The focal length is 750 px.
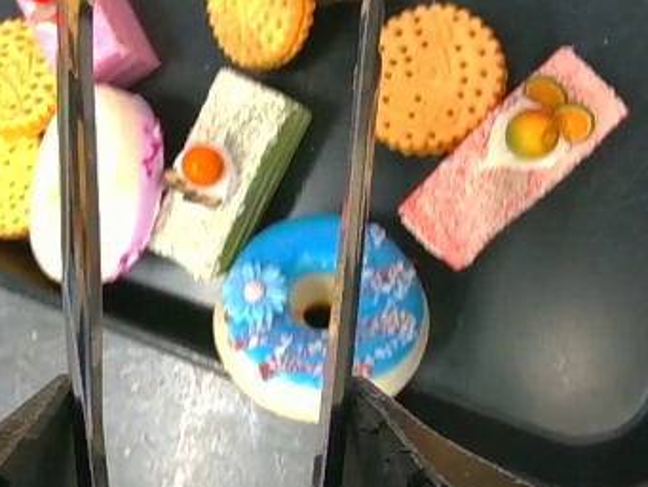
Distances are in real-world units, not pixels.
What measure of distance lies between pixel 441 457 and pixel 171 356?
20.3 centimetres

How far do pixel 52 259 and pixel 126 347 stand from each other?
56 millimetres

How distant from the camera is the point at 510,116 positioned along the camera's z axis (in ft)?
0.740

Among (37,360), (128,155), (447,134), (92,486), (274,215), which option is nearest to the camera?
(92,486)

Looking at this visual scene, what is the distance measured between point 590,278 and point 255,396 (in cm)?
11.7

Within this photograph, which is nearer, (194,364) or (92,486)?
(92,486)

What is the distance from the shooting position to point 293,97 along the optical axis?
10.83 inches

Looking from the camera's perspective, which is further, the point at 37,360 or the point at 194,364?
the point at 37,360

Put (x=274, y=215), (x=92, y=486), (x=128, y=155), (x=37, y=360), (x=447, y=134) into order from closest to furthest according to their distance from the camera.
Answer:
(x=92, y=486)
(x=128, y=155)
(x=447, y=134)
(x=274, y=215)
(x=37, y=360)

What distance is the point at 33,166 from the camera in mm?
284

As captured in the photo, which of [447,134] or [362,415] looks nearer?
[362,415]

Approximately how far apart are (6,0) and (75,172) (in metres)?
0.206

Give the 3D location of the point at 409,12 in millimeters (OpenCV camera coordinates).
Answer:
(27, -75, 255)

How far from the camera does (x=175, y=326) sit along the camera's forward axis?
0.888ft

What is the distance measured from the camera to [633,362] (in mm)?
256

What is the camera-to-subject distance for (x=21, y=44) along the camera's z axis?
0.919ft

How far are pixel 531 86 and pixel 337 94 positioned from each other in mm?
74

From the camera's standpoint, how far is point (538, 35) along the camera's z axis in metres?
0.259

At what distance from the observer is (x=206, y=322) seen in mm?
277

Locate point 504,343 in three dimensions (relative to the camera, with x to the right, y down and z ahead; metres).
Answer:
(0.061, 0.035, 0.264)

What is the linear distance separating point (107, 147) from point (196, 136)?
0.098 feet

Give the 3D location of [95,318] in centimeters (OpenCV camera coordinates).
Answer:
(-4.3, 1.4, 13.6)

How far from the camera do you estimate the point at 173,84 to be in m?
0.283
